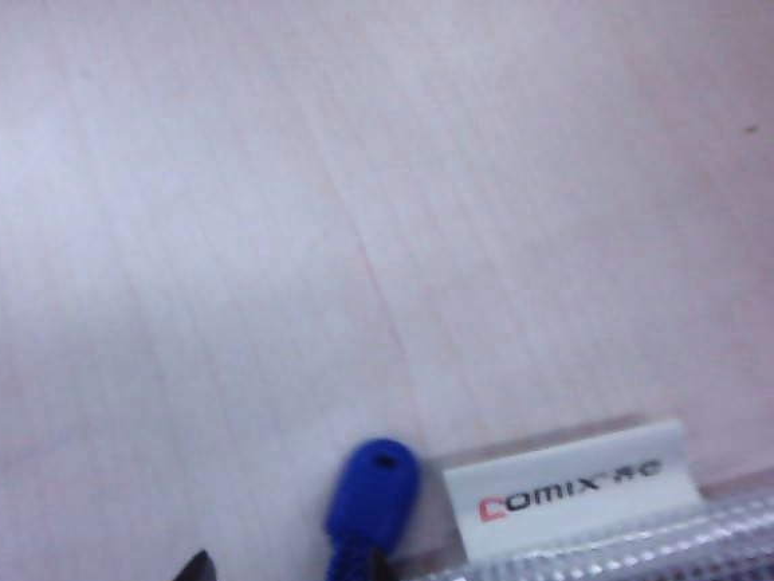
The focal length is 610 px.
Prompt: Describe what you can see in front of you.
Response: A pale, wood-grained surface fills most of the view, with a blue zipper pull and a white Comix tag on the edge of a pouch at the bottom.

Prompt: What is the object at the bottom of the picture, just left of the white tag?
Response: A blue zipper pull

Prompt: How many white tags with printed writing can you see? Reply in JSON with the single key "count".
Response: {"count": 1}

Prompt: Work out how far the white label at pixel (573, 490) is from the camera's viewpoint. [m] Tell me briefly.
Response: It's about 0.114 m away.

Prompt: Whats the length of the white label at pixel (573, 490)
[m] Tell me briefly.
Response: I'd guess 0.043 m.

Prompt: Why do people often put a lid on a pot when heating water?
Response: A lid keeps heat and steam in, so the water boils sooner.

